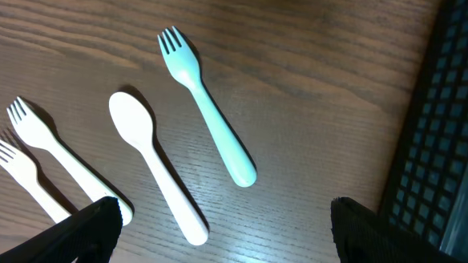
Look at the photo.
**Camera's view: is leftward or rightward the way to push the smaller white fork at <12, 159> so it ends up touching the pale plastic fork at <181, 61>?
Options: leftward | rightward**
rightward

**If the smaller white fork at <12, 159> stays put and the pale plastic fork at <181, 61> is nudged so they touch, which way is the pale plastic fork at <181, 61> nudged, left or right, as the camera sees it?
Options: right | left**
left

